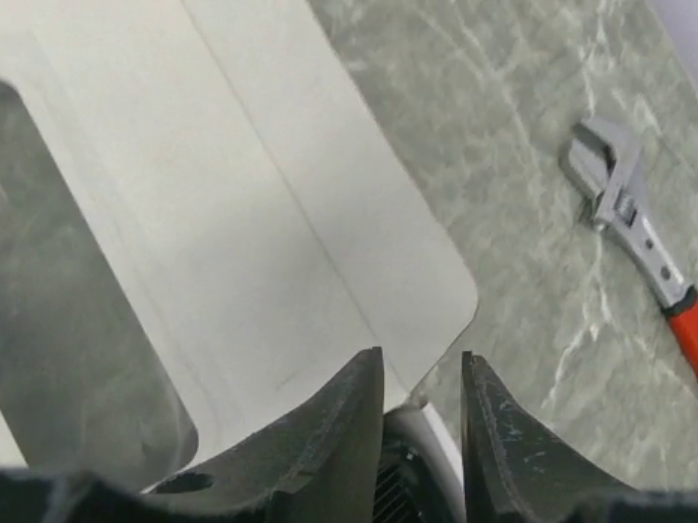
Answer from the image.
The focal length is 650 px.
The surface at (x=269, y=316) — depth, in m? Answer in JSON. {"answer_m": 0.237}
Need the closer of the surface at (x=199, y=299) and the surface at (x=661, y=326) to the camera. Answer in JSON. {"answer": "surface at (x=199, y=299)"}
distance from camera to the surface at (x=57, y=459), in m? Answer in JSON. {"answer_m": 0.251}
State how much farther from the camera the surface at (x=480, y=115) is than the surface at (x=389, y=493). Measure in m. Answer in JSON. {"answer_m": 0.125}
Camera-to-surface at (x=589, y=91) range, in m? Answer in JSON. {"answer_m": 0.395}
Tell me the distance between the surface at (x=57, y=459) and the surface at (x=480, y=115). Measure in m. Answer in JSON. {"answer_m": 0.261}
How far are the surface at (x=389, y=493) and the surface at (x=269, y=316) from each other, in m? Answer in JSON. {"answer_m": 0.078}
